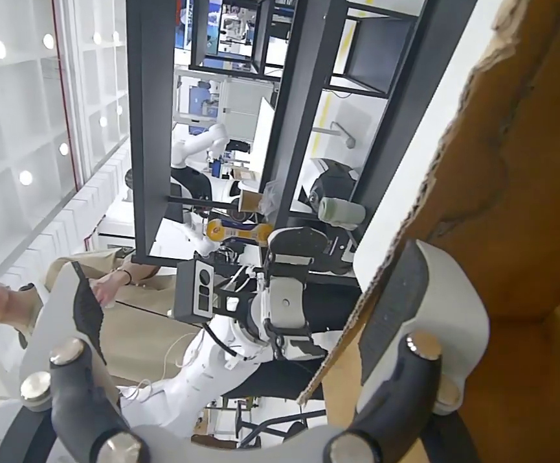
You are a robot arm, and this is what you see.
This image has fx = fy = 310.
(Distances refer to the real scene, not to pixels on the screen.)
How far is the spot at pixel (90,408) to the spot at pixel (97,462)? 1.4 centimetres or so.
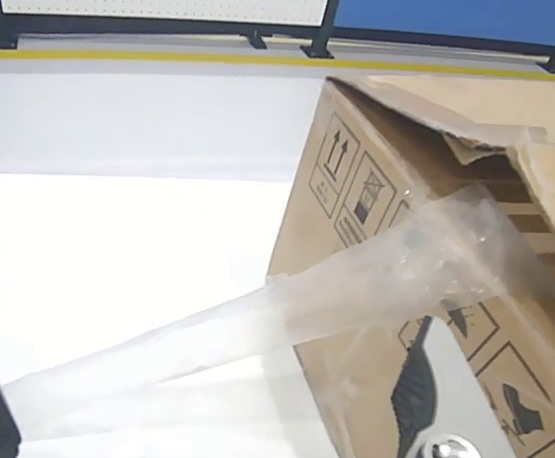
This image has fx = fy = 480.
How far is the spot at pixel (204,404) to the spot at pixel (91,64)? 207.5 centimetres or so.
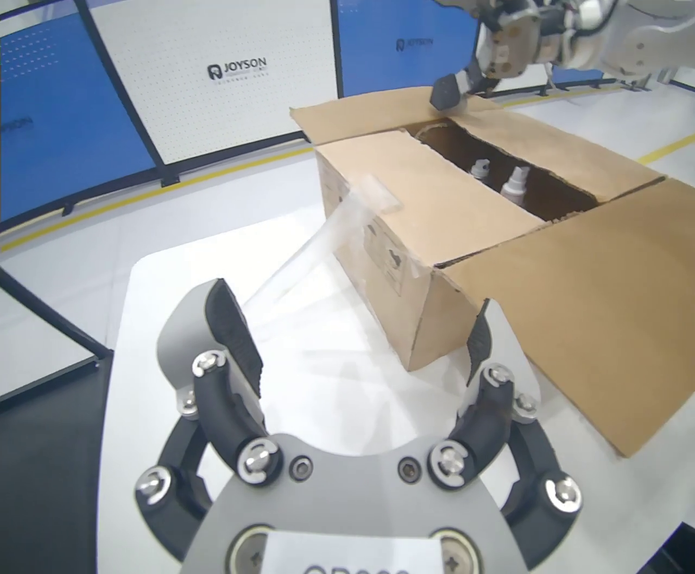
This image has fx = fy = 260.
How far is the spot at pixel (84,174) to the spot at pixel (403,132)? 250.3 centimetres or so.
